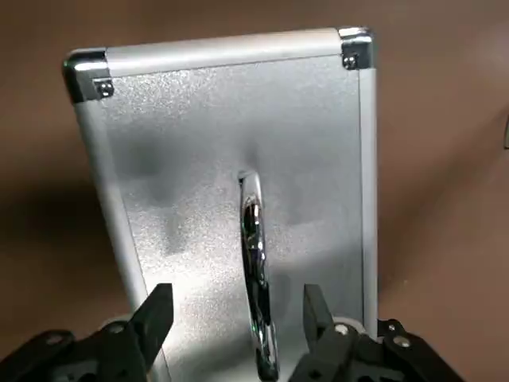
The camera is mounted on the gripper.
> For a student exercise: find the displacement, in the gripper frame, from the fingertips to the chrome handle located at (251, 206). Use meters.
right by 0.006; up by 0.046; forward by 0.001
